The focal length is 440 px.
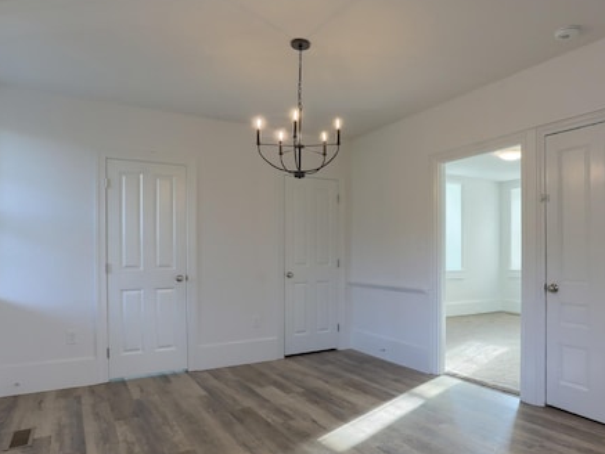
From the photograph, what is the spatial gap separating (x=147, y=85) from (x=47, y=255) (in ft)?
5.87

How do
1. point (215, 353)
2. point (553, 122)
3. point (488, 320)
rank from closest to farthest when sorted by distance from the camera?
1. point (553, 122)
2. point (215, 353)
3. point (488, 320)

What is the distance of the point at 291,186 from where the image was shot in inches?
210

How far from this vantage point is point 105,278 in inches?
174

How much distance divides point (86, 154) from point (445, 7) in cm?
348

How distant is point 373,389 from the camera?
381 centimetres

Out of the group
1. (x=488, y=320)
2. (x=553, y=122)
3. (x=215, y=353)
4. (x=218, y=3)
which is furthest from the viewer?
(x=488, y=320)

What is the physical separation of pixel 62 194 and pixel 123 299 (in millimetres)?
1120

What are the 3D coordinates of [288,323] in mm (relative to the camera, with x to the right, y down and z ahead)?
(-150, 1154, 5209)

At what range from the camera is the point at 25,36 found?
3.26 metres

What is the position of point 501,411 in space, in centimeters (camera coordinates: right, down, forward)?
(152, 141, 312)

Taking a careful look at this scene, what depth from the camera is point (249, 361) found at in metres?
4.93

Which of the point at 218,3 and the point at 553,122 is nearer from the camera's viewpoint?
the point at 218,3

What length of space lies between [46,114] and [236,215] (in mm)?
1940

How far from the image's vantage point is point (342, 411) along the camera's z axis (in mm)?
3304

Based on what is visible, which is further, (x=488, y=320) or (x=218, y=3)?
(x=488, y=320)

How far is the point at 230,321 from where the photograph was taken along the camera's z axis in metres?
4.92

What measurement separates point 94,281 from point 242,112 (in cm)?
220

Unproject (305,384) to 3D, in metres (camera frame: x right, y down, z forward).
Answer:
(0.04, 1.48, 4.06)

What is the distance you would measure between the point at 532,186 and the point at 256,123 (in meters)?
2.19

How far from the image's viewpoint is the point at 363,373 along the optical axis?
4.36 m

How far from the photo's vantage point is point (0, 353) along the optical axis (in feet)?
13.3

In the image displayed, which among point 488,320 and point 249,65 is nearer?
point 249,65
